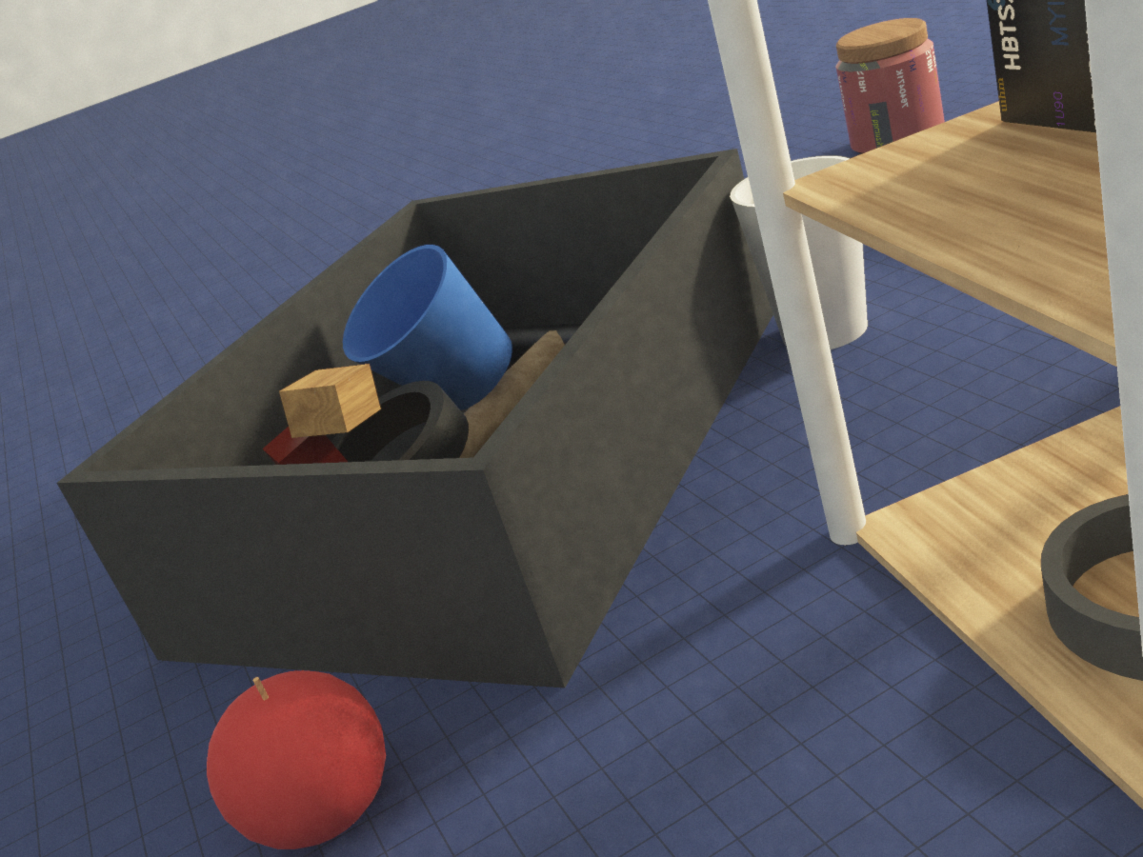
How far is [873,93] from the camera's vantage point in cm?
102.2

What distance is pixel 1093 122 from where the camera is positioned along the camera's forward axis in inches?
17.98

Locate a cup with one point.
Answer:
(440, 337)

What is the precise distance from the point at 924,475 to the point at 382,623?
283mm

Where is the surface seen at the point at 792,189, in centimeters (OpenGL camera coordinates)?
(9.2, 9.9, -50.1)

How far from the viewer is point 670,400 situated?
2.202 ft

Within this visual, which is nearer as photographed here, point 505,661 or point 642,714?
point 642,714

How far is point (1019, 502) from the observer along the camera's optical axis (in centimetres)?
56.4

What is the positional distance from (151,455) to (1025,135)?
471 mm

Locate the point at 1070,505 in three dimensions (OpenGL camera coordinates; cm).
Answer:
(22.9, -3.5, -55.1)

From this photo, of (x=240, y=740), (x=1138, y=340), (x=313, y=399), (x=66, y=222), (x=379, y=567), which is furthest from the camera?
(x=66, y=222)

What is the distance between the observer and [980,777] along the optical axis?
439 millimetres

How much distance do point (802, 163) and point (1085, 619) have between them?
403 mm

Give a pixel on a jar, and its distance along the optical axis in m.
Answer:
(888, 83), 1.013 m

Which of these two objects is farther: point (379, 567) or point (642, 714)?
point (379, 567)

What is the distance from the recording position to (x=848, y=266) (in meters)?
0.740

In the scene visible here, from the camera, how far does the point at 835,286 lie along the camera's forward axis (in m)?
0.742

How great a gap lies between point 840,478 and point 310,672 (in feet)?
0.843

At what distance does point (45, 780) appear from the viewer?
1.984 ft
